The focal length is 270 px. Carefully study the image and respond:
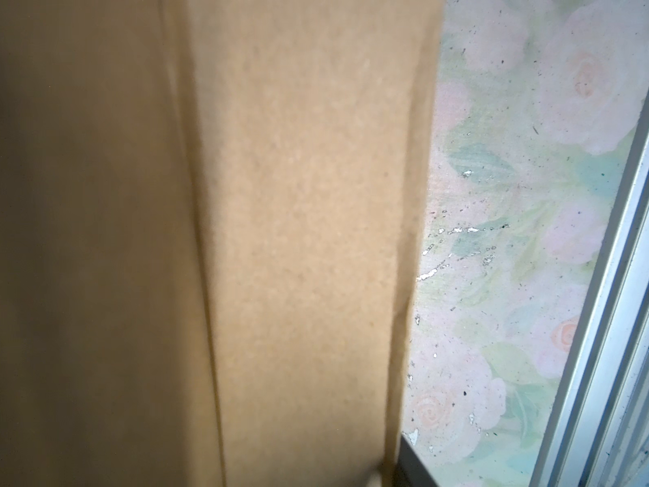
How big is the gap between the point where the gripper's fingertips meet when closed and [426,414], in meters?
0.21

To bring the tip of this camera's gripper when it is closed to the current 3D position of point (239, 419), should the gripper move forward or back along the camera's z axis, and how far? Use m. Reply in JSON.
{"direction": "back", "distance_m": 0.034}

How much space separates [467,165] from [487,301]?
0.350ft

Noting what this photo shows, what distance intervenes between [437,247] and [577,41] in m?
0.16

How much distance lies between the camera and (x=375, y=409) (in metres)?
0.06

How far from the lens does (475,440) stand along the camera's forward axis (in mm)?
253

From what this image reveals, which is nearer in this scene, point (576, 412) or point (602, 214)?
point (602, 214)

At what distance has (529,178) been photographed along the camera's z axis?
227mm

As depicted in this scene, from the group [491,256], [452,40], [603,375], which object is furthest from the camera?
[603,375]

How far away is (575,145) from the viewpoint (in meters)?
0.23

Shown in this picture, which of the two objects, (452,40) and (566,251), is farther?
(566,251)

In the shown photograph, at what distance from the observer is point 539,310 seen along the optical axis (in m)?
0.24

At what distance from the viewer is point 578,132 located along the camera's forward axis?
22.5 cm

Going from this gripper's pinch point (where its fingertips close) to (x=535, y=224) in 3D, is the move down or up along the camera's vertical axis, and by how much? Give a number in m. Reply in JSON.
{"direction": "up", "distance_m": 0.071}

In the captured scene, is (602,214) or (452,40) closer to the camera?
(452,40)

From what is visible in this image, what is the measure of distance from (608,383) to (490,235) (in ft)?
0.58

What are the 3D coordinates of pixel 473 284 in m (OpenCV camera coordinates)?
(0.124, 0.033, 0.234)

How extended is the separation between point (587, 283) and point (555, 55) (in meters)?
0.17

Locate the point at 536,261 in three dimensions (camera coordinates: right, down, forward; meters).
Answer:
(0.173, 0.015, 0.235)

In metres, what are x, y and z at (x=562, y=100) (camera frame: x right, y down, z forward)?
(0.174, -0.097, 0.221)

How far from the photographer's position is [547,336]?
245 mm

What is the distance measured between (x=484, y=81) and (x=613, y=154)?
115 mm

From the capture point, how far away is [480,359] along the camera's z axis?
24.3 centimetres

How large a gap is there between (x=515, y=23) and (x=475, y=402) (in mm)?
281

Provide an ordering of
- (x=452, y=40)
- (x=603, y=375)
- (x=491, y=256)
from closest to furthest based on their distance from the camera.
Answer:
1. (x=452, y=40)
2. (x=491, y=256)
3. (x=603, y=375)

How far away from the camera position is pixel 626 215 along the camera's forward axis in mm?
235

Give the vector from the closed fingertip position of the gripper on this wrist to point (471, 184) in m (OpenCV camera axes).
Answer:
(0.120, -0.100, 0.135)
